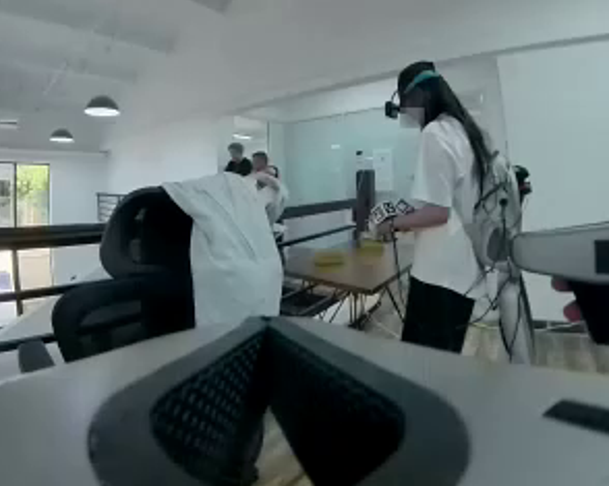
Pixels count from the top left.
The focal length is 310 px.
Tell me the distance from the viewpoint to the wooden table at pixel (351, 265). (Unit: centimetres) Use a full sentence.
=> Relative to the camera, the wooden table at pixel (351, 265) sits at a depth of 183.6 cm.
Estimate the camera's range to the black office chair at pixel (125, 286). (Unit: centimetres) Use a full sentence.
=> Looking through the camera, the black office chair at pixel (125, 286) is about 51.0 cm away.
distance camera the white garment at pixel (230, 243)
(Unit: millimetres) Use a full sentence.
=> The distance between the lens and the white garment at pixel (230, 243) is 484 mm.
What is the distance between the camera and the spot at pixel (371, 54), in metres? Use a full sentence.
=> The spot at pixel (371, 54) is at a depth of 2.739 m.
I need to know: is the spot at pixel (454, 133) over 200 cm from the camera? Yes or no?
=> No.
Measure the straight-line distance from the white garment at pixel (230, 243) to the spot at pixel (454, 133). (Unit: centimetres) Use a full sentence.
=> The spot at pixel (454, 133) lies at a distance from the white garment at pixel (230, 243) of about 97.0 cm.
